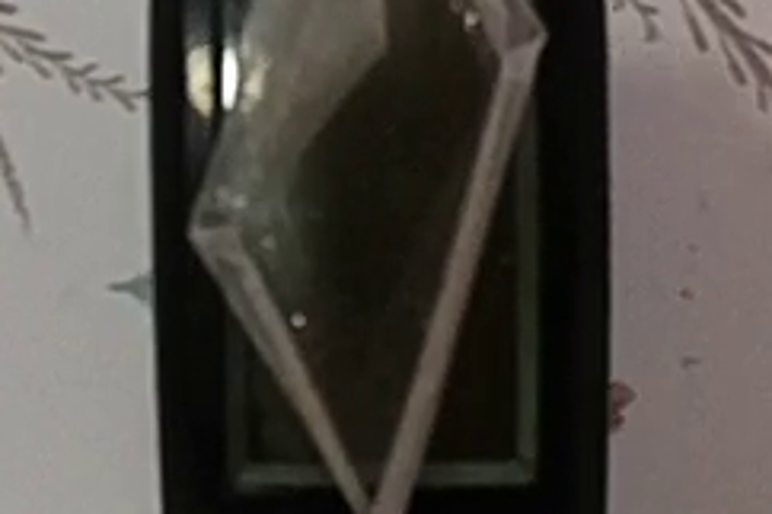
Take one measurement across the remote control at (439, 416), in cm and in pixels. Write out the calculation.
True size ≈ 2.7 cm
Edge pixels: (161, 416), (607, 416)
Size in pixels = 607 - 161 = 446 px
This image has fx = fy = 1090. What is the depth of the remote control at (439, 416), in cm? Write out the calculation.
Depth = focal length × true size / size in pixels = 1090 × 2.7 / 446 = 6.6 cm
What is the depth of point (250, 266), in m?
0.062
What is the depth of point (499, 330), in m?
0.062
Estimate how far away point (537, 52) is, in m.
0.060
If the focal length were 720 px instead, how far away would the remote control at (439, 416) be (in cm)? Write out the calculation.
Depth = focal length × true size / size in pixels = 720 × 2.7 / 446 = 4.4 cm
